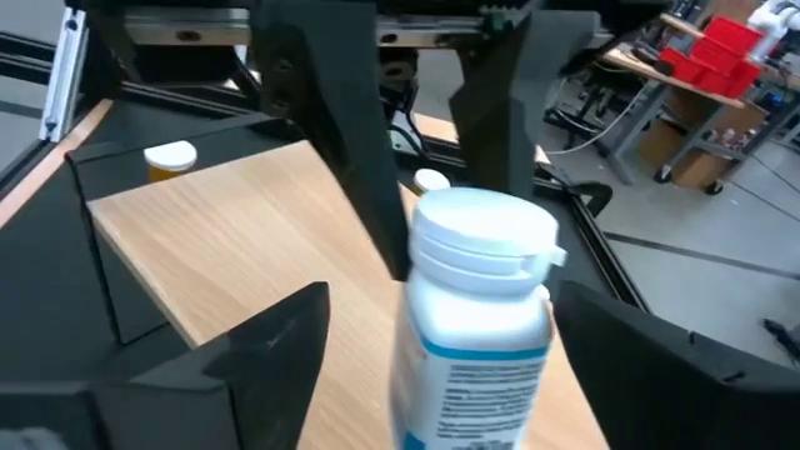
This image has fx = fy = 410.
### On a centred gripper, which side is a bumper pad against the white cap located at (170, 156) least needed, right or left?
right

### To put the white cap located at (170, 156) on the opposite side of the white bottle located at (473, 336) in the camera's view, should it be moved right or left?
right

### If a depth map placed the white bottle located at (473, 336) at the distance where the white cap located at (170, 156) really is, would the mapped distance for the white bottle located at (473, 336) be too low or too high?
too high

